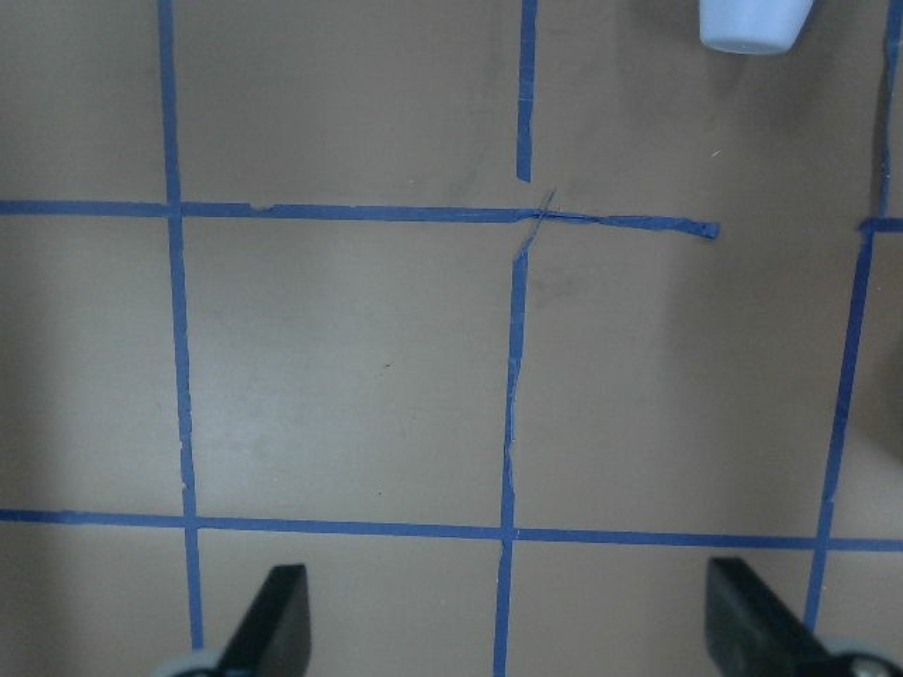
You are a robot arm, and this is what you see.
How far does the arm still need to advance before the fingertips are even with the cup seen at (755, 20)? Roughly 9.6 inches ahead of the tips.
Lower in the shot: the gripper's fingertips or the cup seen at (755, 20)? In the shot, the gripper's fingertips appear lower than the cup seen at (755, 20).
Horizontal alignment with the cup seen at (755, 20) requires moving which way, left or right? The answer is right.
